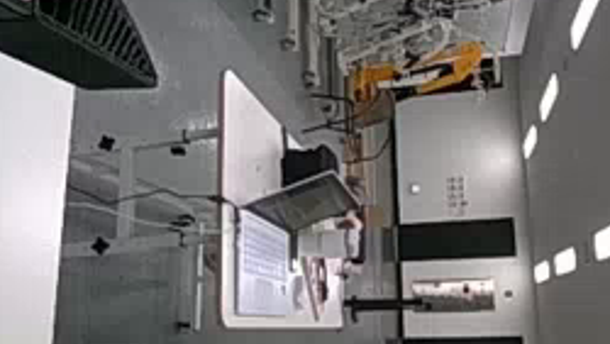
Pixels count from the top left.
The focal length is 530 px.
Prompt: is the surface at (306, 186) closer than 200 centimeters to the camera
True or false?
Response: true

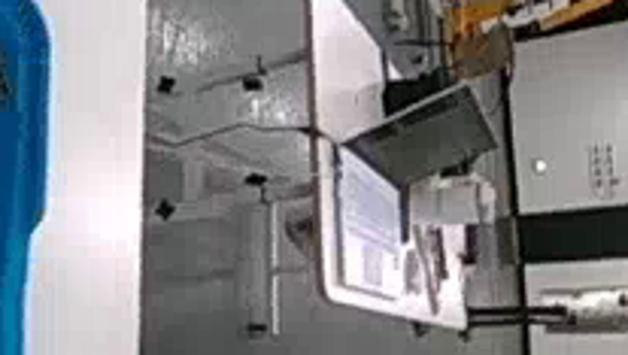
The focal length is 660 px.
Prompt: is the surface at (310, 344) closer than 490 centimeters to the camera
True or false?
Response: true

